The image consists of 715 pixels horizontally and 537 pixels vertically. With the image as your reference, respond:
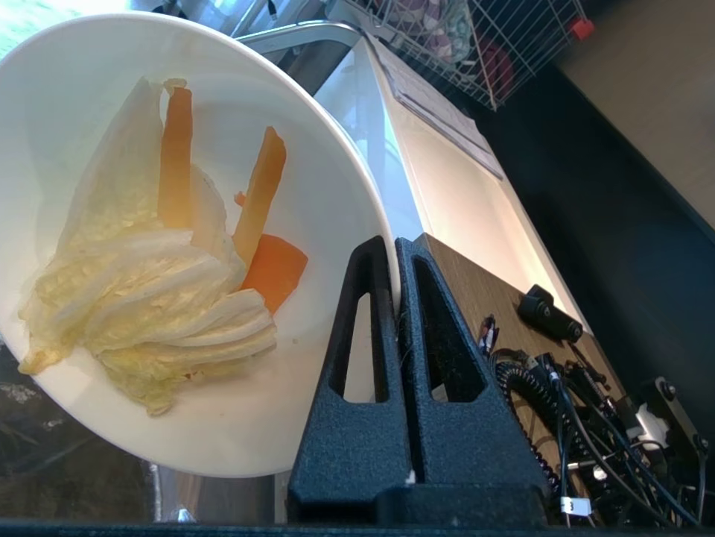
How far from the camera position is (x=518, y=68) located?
0.998 metres

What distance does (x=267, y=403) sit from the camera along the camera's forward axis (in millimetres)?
157

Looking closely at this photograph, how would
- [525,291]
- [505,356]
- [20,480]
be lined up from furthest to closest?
[525,291] → [505,356] → [20,480]

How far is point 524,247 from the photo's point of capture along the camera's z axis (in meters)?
0.745

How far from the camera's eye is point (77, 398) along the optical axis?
14.8 centimetres

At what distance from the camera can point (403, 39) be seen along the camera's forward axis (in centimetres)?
89.7

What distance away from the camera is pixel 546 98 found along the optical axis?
3.566ft

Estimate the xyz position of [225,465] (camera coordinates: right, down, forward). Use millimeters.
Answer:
(-40, 59, 144)

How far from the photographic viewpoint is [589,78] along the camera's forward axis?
3.301 ft

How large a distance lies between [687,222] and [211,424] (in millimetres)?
833

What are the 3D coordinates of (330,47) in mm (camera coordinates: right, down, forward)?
(-50, -401, 875)

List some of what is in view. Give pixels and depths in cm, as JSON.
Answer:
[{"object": "dish", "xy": [23, 134], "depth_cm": 13.1}]

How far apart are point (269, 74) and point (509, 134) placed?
114.5 cm

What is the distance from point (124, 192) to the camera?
0.487 ft

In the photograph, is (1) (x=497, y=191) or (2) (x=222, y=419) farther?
(1) (x=497, y=191)

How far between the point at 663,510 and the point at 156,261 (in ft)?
1.428

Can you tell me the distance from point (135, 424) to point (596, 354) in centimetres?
65.1

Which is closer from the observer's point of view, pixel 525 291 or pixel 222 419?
pixel 222 419
